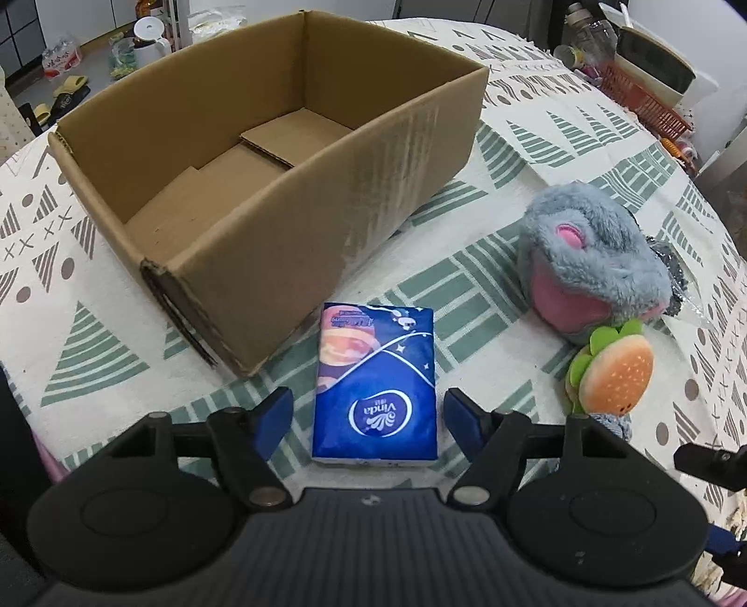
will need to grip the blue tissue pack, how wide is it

47 mm

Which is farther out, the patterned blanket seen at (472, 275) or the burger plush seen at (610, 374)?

the patterned blanket

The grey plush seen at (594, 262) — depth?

136 mm

